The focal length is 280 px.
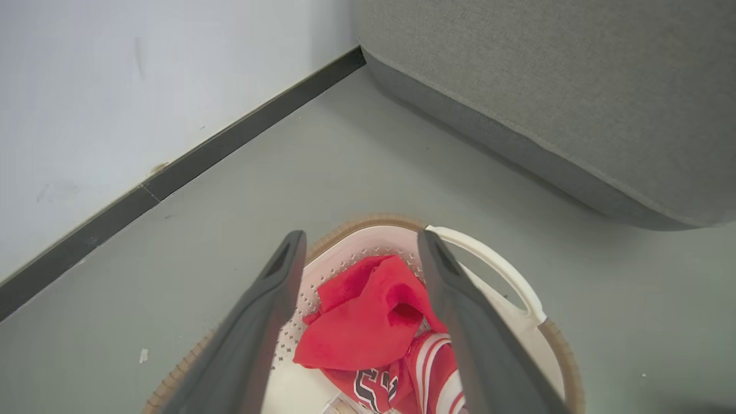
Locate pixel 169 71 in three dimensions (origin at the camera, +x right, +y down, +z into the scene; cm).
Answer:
(-24.9, -16.3, 34.2)

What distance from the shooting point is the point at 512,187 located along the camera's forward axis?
464 mm

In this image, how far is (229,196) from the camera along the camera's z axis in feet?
1.456

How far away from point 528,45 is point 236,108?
1.351 ft

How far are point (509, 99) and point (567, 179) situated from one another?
138 millimetres

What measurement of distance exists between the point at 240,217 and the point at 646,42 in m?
0.503

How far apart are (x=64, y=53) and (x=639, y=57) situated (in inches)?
21.30

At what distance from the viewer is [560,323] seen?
1.179 ft

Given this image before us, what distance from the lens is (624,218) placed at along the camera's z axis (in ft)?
1.157

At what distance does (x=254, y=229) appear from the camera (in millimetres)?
415

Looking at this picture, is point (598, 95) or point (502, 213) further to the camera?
point (502, 213)

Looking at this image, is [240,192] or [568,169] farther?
[240,192]

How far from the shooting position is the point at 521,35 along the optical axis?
0.932 ft

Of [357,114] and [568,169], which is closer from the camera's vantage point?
[568,169]

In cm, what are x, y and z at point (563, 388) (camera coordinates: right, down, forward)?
(13.8, 13.3, 19.1)

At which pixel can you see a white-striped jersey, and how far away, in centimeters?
(403, 379), 27.0 centimeters

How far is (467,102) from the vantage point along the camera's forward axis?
1.232 ft

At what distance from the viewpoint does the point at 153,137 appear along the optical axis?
0.377 meters
